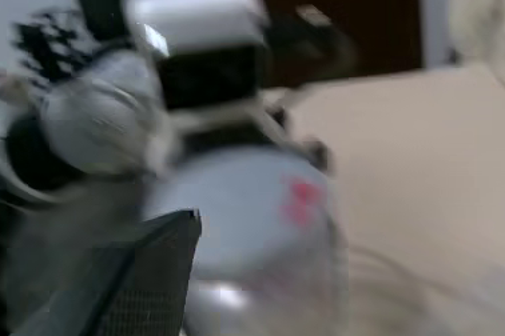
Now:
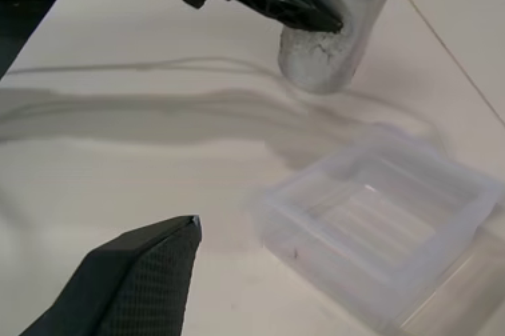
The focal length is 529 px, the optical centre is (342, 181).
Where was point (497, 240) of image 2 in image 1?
out of view
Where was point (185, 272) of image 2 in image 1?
on the gripper
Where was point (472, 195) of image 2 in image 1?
out of view
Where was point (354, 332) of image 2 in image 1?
out of view
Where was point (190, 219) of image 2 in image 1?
on the gripper
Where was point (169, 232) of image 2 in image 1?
on the gripper
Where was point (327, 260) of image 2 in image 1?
out of view
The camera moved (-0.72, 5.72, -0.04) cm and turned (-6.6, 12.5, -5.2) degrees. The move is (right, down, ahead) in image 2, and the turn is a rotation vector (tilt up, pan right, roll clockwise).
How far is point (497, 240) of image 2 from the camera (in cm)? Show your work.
Same point in image 1: out of view, so can't triangulate
Estimated depth ≈ 31.7 cm
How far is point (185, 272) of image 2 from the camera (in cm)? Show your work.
Same point in image 1: it moves with the camera, so can't triangulate
Estimated depth ≈ 9.4 cm
